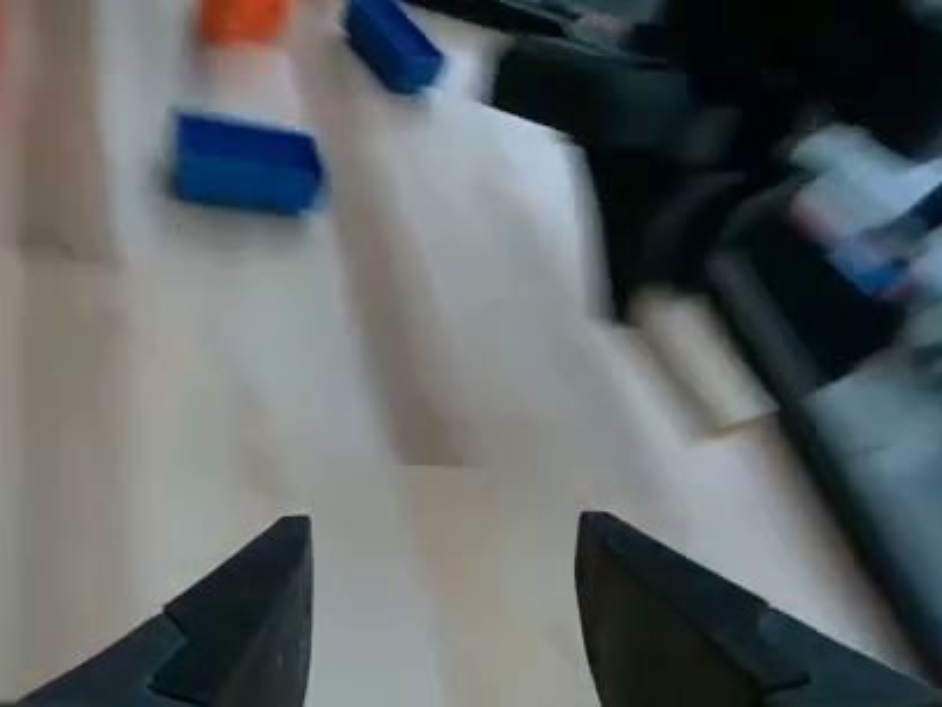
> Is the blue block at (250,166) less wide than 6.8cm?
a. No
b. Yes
b
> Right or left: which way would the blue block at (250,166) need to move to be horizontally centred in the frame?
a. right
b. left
a
